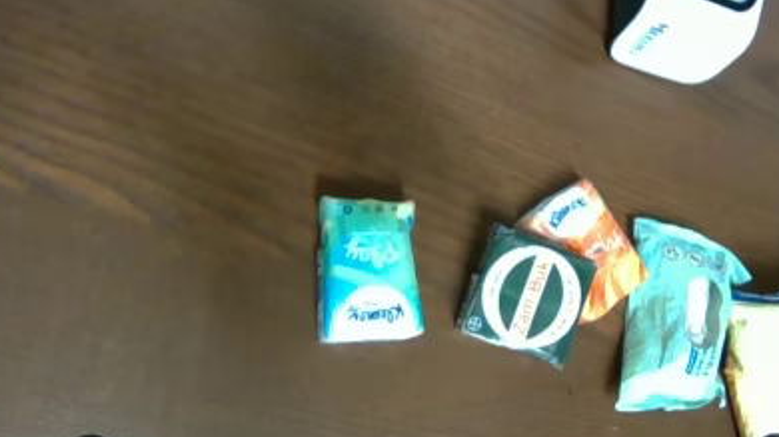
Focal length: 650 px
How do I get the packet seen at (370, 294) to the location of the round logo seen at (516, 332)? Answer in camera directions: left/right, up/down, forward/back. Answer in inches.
3.1 right, 0.9 down, 1.1 forward

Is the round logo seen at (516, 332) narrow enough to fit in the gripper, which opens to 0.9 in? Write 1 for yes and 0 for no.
0

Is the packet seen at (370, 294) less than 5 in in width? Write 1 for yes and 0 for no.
1

